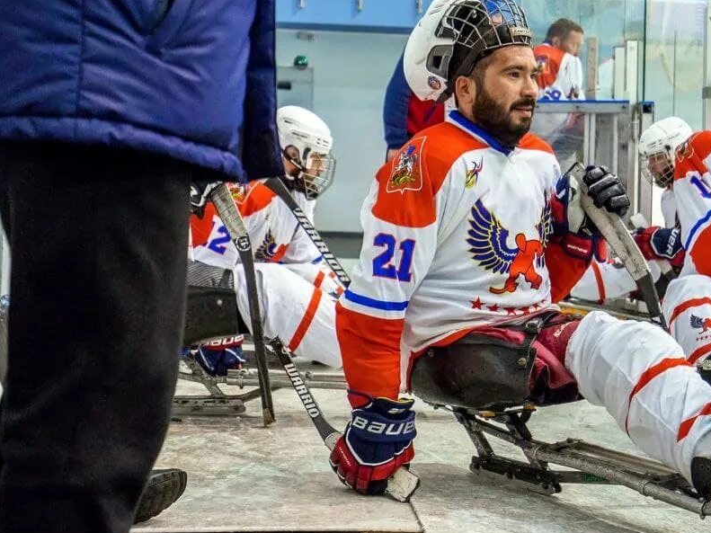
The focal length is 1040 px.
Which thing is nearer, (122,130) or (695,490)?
(122,130)

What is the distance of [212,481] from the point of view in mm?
2379

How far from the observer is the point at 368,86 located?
13.1 metres

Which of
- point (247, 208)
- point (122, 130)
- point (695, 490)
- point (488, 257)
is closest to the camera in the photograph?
point (122, 130)

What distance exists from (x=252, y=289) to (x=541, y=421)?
3.30 ft

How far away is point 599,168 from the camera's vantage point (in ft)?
7.78

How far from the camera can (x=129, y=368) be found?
0.94 meters

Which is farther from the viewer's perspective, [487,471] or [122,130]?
[487,471]

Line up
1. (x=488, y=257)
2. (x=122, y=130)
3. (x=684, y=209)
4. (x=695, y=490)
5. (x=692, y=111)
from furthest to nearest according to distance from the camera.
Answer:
(x=692, y=111) > (x=684, y=209) > (x=488, y=257) > (x=695, y=490) > (x=122, y=130)

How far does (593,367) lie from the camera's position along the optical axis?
80.4 inches

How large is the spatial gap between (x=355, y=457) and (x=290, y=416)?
1014 millimetres

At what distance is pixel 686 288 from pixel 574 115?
7.18ft

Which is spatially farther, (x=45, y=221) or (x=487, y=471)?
(x=487, y=471)

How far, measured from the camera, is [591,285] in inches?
144

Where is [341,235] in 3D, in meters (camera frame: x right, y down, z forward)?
(-0.17, -0.37, 12.70)

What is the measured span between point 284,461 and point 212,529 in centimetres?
67

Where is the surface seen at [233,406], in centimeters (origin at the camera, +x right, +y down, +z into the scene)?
(-37, 43, 323)

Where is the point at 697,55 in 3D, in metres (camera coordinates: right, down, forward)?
(1.52, -0.93, 4.47)

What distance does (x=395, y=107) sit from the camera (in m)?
3.92

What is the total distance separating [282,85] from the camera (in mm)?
12837

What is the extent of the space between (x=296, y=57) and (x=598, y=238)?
1061 centimetres

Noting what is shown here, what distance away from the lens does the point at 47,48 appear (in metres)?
0.88

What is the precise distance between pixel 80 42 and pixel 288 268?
2493 mm
